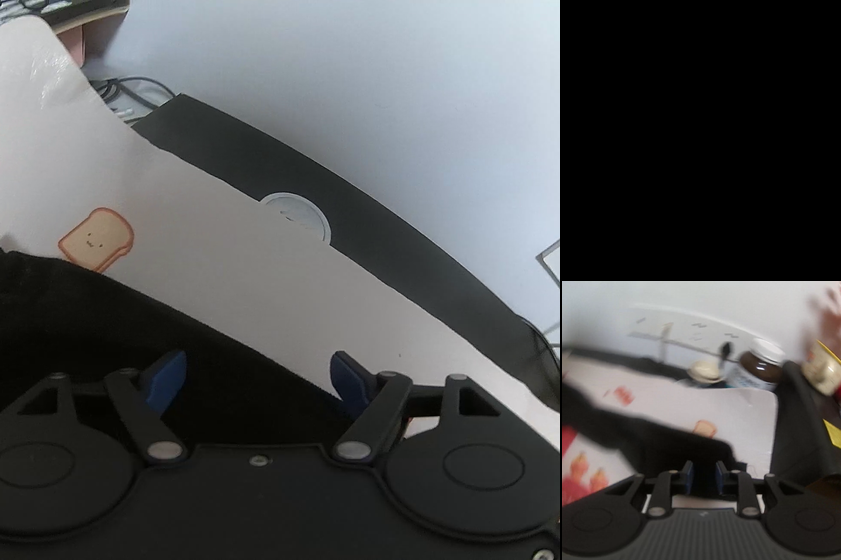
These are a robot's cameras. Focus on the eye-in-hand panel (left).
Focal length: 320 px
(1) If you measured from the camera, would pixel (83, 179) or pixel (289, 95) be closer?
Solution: Pixel (83, 179).
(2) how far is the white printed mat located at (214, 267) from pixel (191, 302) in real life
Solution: 21 mm.
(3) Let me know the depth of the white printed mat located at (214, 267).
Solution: 149 mm.
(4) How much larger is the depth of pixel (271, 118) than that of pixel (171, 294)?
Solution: 131 mm.
